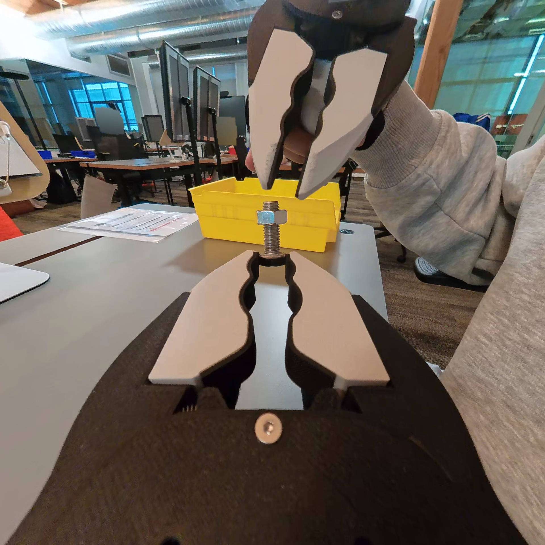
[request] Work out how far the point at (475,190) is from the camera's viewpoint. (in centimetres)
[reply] That's 23.5 cm.
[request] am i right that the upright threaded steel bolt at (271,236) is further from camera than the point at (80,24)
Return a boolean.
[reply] False
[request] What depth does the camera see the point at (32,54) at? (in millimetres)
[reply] That's 4830 mm.
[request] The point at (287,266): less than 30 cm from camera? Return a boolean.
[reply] True
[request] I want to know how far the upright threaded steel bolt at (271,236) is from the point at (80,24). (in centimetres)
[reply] Around 725.0 cm.
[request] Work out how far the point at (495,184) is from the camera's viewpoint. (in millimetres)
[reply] Maybe 239 mm.
